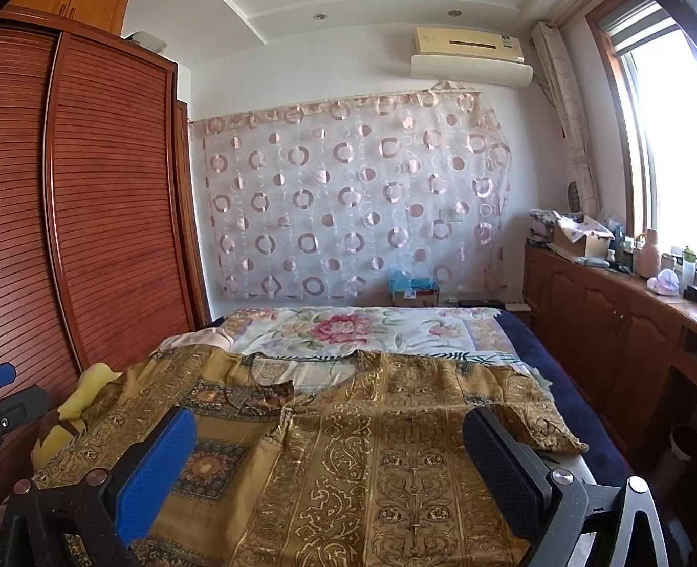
- How far off is point [480, 220] from whoever took this picture, in millimetres? A rough figure will do. Digits only.
= 1974
- Nearer to camera: point [454, 206], or point [446, 331]?
= point [446, 331]
- What depth would a depth sensor at the camera report for point [137, 336], in millimetres? A rough figure will do. Digits only.
= 986
